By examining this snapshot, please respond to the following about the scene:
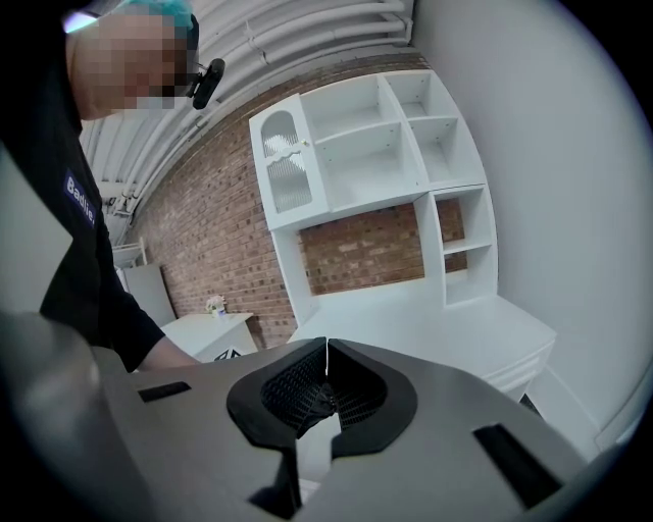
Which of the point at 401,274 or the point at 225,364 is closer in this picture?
the point at 225,364

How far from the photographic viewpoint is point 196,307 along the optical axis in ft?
4.686

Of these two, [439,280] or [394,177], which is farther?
[394,177]

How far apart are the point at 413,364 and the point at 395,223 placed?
922mm

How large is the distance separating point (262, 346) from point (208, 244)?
1.084m

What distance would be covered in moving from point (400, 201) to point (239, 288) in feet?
4.459

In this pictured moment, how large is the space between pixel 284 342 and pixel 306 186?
4.037 feet

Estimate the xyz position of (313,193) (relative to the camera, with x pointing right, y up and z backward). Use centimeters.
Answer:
(-6.2, 26.8, -61.0)

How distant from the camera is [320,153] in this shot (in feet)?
2.184

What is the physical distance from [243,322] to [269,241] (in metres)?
0.680

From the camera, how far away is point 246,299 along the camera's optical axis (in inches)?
48.16

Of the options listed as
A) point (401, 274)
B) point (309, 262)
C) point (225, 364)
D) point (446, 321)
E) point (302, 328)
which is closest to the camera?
point (225, 364)

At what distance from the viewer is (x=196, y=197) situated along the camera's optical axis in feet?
3.886

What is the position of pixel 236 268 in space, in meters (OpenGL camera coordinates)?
(-0.784, -0.093, -1.193)

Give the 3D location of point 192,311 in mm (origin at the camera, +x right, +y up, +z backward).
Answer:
(-1665, -657, -1465)

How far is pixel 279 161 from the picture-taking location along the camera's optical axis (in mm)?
629

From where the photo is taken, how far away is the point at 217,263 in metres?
1.234

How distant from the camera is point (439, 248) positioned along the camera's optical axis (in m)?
0.561

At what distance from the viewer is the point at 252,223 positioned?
1.088 meters

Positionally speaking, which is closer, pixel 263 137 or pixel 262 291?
pixel 263 137

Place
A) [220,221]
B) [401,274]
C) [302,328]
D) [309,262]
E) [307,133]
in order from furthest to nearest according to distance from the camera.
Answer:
[220,221]
[309,262]
[401,274]
[302,328]
[307,133]

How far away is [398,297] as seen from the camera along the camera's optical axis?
2.706 ft

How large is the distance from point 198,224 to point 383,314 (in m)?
1.724
